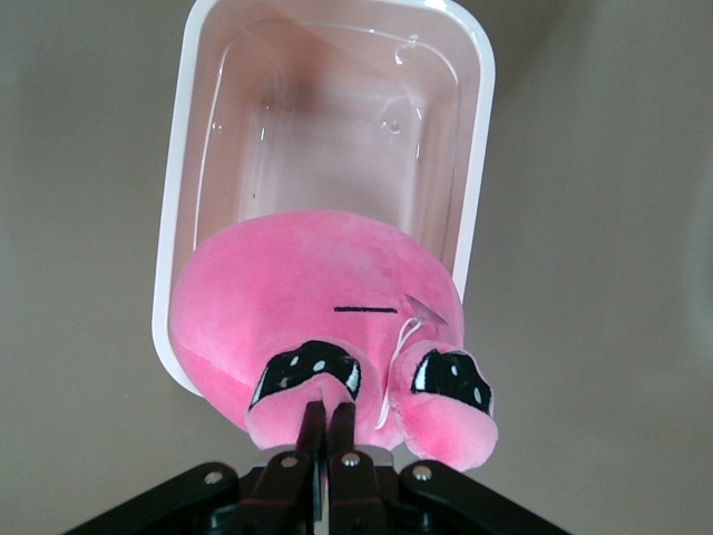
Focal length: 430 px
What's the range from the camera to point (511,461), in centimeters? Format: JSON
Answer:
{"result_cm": 49.5}
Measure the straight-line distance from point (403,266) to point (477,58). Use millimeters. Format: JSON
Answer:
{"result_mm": 209}
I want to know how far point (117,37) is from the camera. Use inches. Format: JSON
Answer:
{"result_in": 17.5}
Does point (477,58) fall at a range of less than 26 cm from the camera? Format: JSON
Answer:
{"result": false}
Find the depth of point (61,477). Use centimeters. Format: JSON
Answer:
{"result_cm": 47.7}
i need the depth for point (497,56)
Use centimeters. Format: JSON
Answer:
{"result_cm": 46.0}
